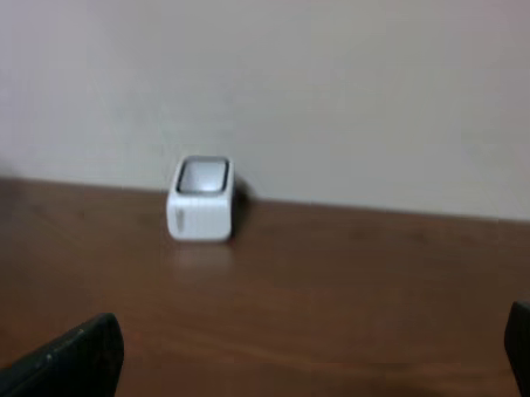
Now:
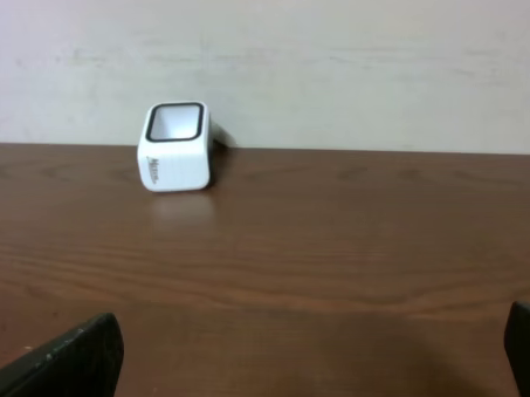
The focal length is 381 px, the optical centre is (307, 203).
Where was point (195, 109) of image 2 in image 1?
[222, 164]
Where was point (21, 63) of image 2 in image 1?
[67, 112]
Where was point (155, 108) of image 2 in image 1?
[184, 161]
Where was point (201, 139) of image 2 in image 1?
[226, 194]
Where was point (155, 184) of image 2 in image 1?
[180, 234]
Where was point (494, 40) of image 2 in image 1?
[502, 116]
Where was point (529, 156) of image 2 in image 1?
out of view
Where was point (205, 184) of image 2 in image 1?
[226, 237]
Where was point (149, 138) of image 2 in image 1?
[178, 190]
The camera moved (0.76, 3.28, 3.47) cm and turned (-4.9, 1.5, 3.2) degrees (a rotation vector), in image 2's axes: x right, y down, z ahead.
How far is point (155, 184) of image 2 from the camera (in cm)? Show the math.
Match in image 1: (180, 234)
Lens distortion: small
Corrected for the turn = (180, 234) rotated by (4.9, -1.5, -3.2) degrees = (170, 209)
Parallax in y = 209 - 184 = 25 px
Pixels from centre = 209 - 203 = 6 px
Depth = (focal length * move down - pixels from centre * move ahead) / parallax = (381 * 3.28 - 6 * 3.47) / 25 = (1249.68 - 20.82) / 25 = 1228.86 / 25 = 49.2 cm
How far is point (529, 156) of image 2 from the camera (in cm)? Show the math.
Match in image 1: out of view, so can't triangulate
Depth: about 59.1 cm
